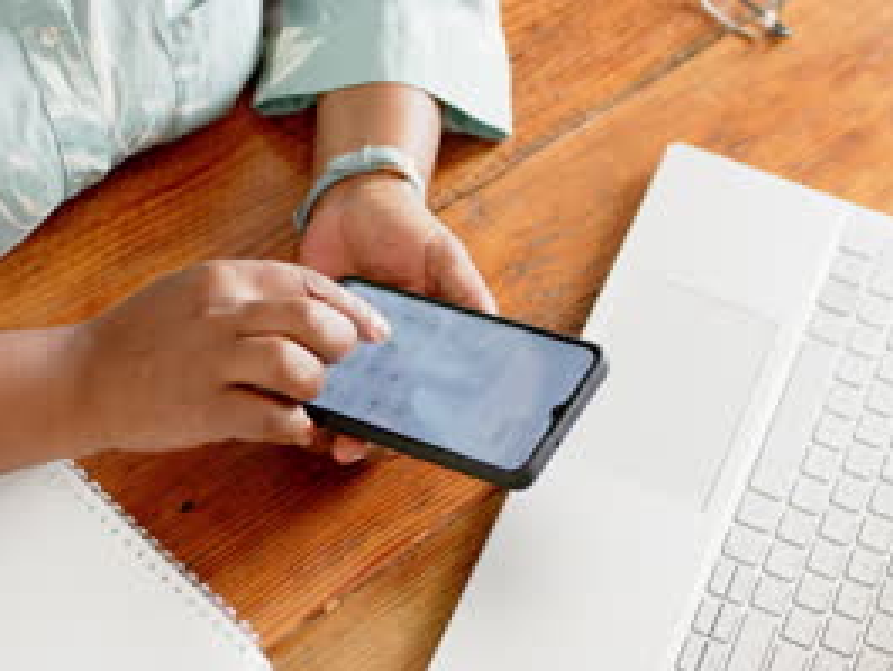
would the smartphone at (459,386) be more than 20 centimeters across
no
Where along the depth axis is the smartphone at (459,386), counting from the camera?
Around 111.4 centimeters.
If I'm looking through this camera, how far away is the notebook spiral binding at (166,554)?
Approximately 112.4 centimeters.
